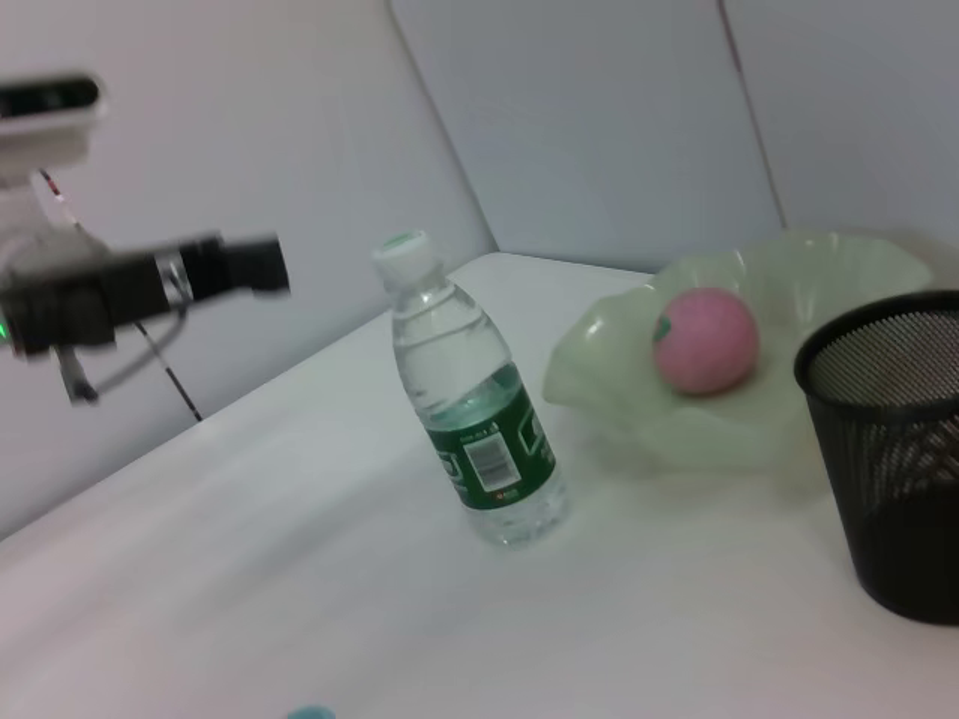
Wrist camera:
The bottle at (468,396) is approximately 2 in in width.
